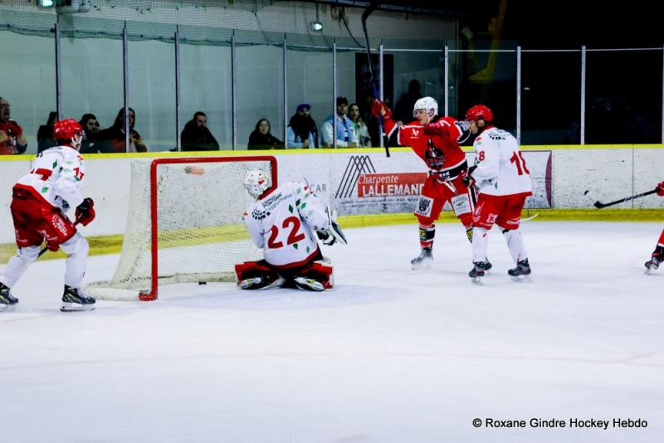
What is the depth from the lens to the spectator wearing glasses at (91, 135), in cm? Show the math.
Edge pixels: (91, 113), (92, 153)
Physical span parallel to the image plane ≈ 36.5 cm
Span in pixels = √((92 − 91)² + (153 − 113)²) = 40 px
Focal length ≈ 1930 px
Depth = focal length × physical span / span in pixels = 1930 × 36.5 / 40 = 1761.1 cm
